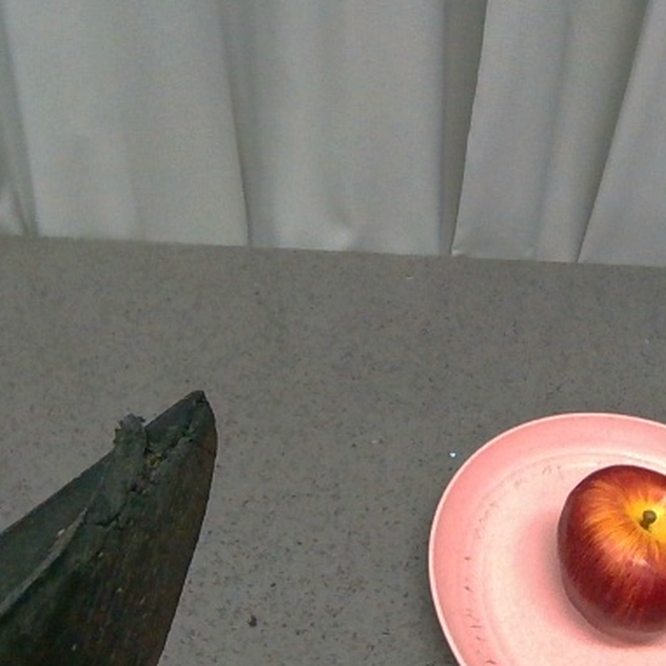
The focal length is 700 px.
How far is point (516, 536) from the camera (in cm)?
41.4
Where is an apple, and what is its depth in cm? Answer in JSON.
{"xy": [638, 548], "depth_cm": 33.4}
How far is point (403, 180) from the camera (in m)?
0.66
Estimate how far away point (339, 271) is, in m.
0.67
